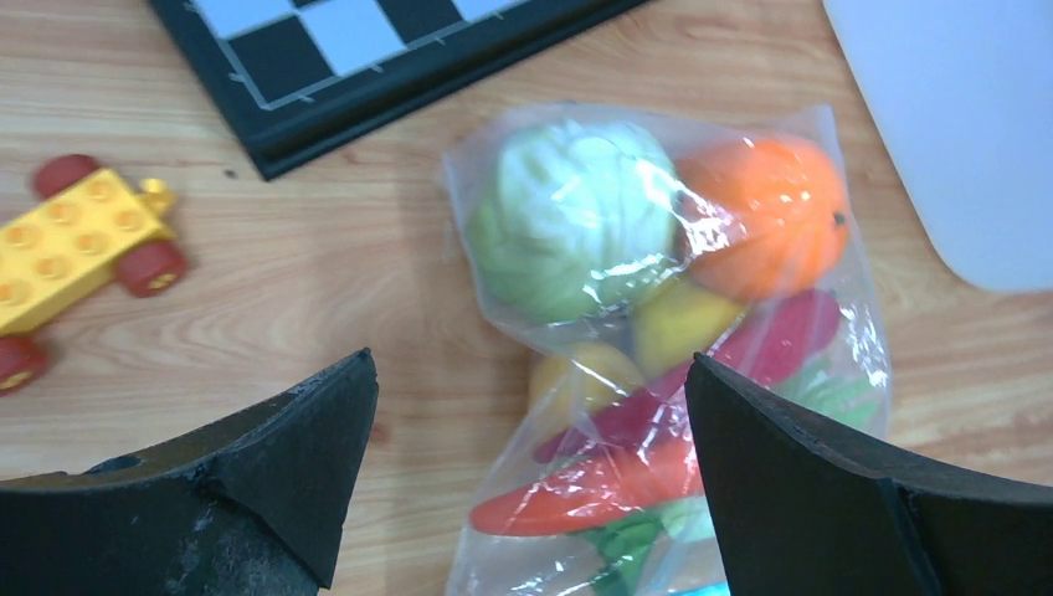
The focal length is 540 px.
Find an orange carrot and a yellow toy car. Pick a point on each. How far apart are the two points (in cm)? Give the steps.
Orange carrot: pixel (626, 481), depth ~ 20.8 cm
Yellow toy car: pixel (93, 239), depth ~ 21.3 cm
Gap in the image plane ~ 23.3 cm
Depth gap = 21.3 - 20.8 = 0.5 cm
Straight-line distance = sqrt(gap in the image plane**2 + depth gap**2) = sqrt(23.3**2 + 0.5**2) = 23.3 cm
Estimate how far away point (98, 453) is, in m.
0.228
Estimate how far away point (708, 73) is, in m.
0.355
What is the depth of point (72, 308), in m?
0.233
